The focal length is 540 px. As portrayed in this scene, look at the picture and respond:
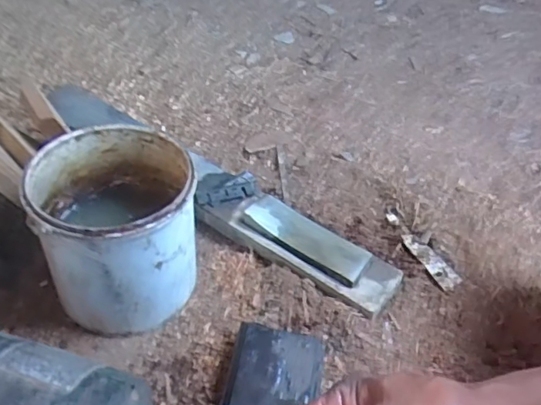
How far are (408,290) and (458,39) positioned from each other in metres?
0.684

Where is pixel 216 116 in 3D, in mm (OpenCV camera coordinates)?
(-98, -155, 970)

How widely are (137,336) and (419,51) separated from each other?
0.817 meters

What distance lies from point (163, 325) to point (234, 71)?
596mm

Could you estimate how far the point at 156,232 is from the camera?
550 millimetres

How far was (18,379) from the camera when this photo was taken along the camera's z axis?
1.319 feet

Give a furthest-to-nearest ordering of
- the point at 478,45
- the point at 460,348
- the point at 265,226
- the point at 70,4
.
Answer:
the point at 70,4, the point at 478,45, the point at 265,226, the point at 460,348

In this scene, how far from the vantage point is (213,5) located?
130.1cm

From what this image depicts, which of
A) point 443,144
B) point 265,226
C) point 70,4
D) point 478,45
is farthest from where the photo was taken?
point 70,4

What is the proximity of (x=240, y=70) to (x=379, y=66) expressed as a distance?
11.21 inches

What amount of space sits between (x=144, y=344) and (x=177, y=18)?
0.856 m

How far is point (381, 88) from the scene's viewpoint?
40.72 inches

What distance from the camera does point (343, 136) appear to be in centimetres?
93.3

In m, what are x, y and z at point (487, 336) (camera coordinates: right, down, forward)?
(0.263, 0.163, 0.653)

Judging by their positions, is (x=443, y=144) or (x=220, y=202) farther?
(x=443, y=144)

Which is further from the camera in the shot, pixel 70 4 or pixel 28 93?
pixel 70 4

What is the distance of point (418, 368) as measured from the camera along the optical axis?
619 mm

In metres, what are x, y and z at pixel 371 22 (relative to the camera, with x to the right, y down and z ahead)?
(0.233, -0.413, 1.237)

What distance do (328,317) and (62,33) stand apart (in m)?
0.842

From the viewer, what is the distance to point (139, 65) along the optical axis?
3.531 feet

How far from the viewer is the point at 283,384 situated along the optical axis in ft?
1.843

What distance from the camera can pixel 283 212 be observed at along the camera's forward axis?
72.6 cm

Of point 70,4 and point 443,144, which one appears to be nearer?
point 443,144
